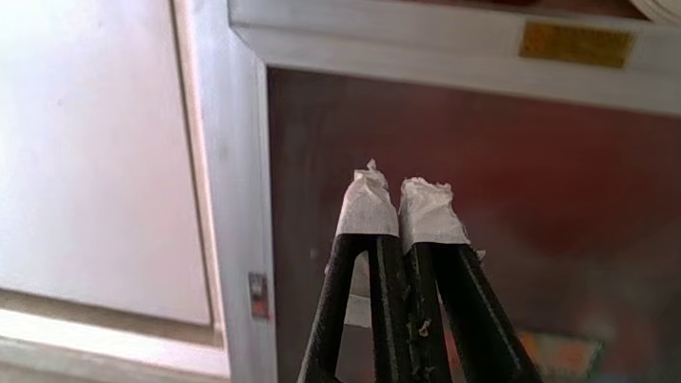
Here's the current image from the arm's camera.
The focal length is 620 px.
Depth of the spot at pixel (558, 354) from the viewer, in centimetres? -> The depth is 76.4 cm.
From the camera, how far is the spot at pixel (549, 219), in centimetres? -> Roughly 64.7 cm.
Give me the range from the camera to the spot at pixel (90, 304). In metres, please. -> 1.247 m.
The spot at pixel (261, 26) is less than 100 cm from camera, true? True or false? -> True
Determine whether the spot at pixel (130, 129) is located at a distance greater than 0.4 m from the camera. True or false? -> True
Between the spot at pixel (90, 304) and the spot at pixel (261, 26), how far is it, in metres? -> Just about 0.883 m.
